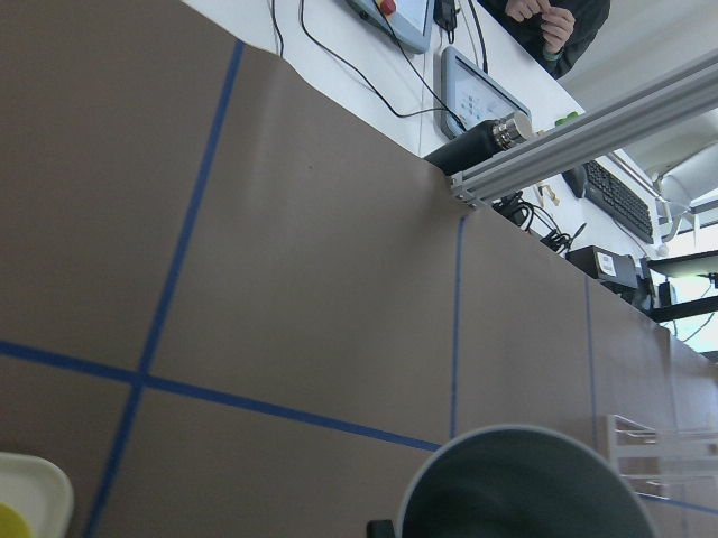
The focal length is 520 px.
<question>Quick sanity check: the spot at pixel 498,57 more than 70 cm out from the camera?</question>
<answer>yes</answer>
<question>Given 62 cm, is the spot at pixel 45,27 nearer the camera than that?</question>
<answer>yes</answer>
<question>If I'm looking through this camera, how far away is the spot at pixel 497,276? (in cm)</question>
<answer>Estimated at 82.5 cm.</answer>
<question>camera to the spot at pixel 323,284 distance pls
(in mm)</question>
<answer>I'd estimate 580 mm.</answer>
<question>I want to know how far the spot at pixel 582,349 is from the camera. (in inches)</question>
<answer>About 37.9 in from the camera.</answer>
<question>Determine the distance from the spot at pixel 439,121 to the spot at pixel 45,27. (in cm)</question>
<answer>Roughly 71.8 cm.</answer>
